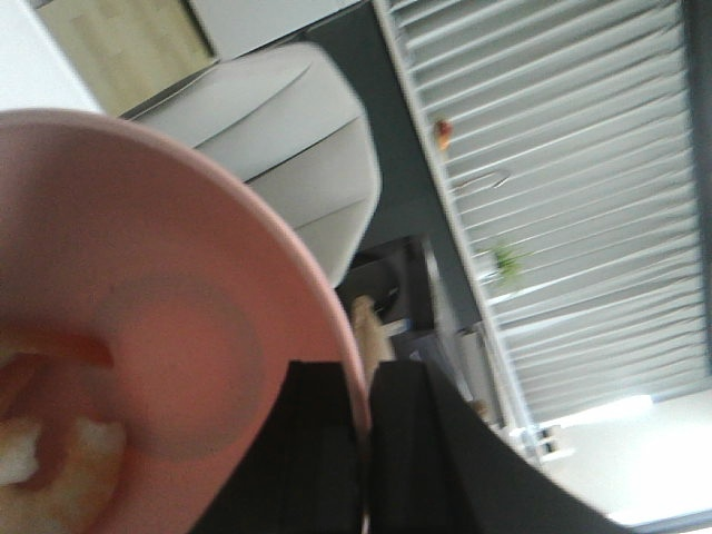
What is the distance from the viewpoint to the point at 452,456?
0.084 meters

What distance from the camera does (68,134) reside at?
0.126m

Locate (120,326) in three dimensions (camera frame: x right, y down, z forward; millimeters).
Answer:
(-73, 23, 174)

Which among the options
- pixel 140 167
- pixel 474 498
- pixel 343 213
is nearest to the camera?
pixel 474 498

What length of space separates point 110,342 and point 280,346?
0.196 feet

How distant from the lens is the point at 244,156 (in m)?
1.043

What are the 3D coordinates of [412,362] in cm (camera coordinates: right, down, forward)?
(1.3, 2.3, 11.8)

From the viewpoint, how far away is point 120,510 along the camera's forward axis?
0.170 meters

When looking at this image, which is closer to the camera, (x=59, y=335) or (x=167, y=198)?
(x=167, y=198)

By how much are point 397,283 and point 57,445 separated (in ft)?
5.994

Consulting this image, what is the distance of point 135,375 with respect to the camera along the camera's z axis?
0.176 meters

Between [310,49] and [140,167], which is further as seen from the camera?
[310,49]

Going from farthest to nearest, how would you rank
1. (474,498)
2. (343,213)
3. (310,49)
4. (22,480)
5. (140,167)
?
1. (343,213)
2. (310,49)
3. (22,480)
4. (140,167)
5. (474,498)

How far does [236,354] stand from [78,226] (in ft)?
0.190

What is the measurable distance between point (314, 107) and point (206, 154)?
21.8cm

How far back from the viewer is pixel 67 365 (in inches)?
6.86

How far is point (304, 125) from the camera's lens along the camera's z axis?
3.427ft

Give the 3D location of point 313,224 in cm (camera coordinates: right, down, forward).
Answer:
(-8.1, -6.1, 111.7)

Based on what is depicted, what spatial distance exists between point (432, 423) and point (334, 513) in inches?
1.07

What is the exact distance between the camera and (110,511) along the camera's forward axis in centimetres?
17.0

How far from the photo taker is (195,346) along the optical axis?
0.171m

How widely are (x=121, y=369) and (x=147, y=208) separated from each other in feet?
0.196

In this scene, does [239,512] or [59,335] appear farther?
[59,335]
